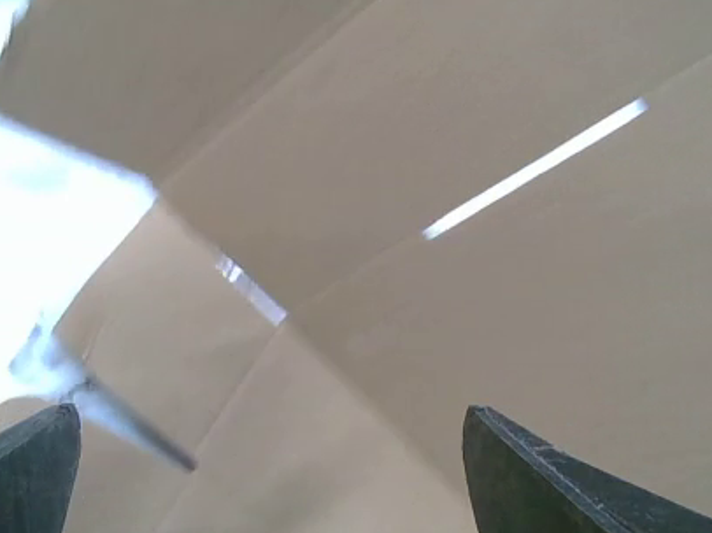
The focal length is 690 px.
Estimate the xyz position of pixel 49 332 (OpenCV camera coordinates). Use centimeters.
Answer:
(-9.3, 2.0, 20.0)

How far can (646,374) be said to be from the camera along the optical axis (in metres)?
0.233

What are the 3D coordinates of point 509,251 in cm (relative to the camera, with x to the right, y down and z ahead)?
(4.7, -0.4, 21.9)

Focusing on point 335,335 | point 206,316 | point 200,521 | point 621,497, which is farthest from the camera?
point 335,335

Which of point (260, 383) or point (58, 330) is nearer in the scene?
point (58, 330)

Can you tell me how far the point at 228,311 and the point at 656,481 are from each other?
6.66 inches

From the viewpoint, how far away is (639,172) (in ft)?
0.646

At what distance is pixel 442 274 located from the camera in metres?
0.229

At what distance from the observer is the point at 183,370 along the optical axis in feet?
0.736

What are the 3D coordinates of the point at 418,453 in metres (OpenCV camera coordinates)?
(0.026, 0.077, 0.280)

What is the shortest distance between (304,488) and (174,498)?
51 millimetres

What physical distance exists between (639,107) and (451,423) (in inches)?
5.29

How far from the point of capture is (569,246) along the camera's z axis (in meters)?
0.213

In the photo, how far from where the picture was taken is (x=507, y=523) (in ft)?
0.387

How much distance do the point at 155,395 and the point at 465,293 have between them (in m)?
0.107

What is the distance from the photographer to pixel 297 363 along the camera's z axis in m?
0.255

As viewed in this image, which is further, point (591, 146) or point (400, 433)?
point (400, 433)

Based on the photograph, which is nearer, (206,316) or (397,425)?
(206,316)

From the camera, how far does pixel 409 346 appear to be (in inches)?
9.87

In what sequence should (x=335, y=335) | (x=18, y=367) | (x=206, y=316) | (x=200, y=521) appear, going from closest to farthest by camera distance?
1. (x=18, y=367)
2. (x=200, y=521)
3. (x=206, y=316)
4. (x=335, y=335)

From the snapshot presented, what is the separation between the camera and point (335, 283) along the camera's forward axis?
242 millimetres

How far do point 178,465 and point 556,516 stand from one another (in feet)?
0.483

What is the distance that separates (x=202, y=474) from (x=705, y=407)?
16.9cm
